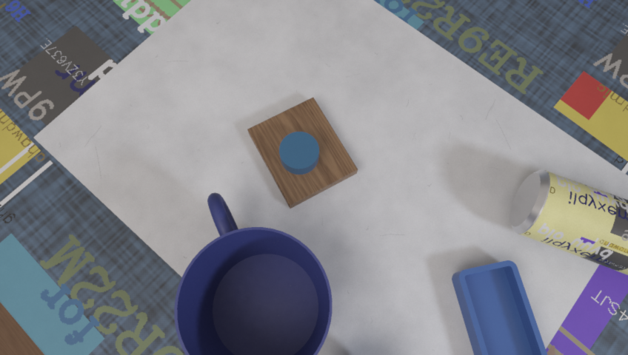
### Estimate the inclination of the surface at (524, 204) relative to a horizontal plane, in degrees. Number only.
90

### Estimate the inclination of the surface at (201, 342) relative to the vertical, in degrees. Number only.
3

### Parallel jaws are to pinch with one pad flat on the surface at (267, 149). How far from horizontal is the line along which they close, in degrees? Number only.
90

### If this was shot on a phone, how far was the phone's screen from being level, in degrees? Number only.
18

